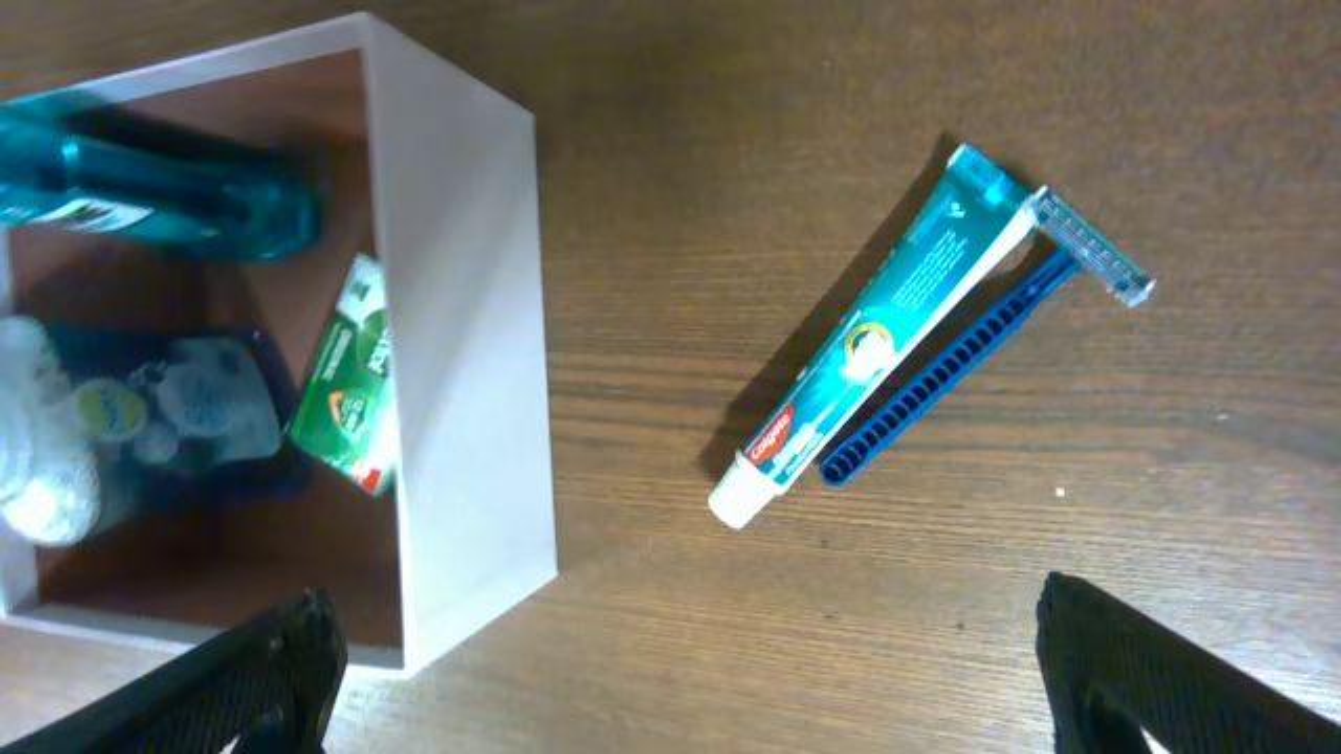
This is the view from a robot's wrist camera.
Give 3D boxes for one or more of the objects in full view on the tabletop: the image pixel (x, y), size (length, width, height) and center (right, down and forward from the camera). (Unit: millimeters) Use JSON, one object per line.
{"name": "toothpaste tube", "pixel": [977, 214], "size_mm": [145, 31, 23], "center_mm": [66, -8, 230]}

